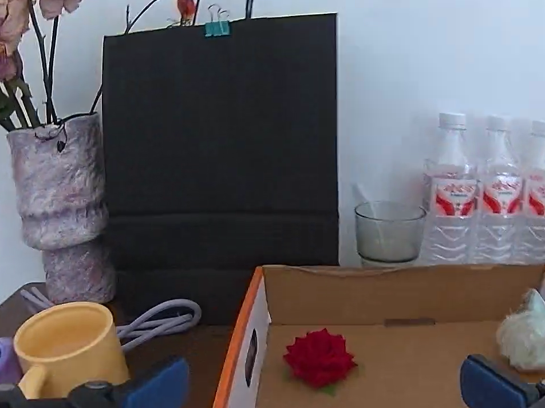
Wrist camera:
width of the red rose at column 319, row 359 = 5.2 cm
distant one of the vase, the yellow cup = The vase
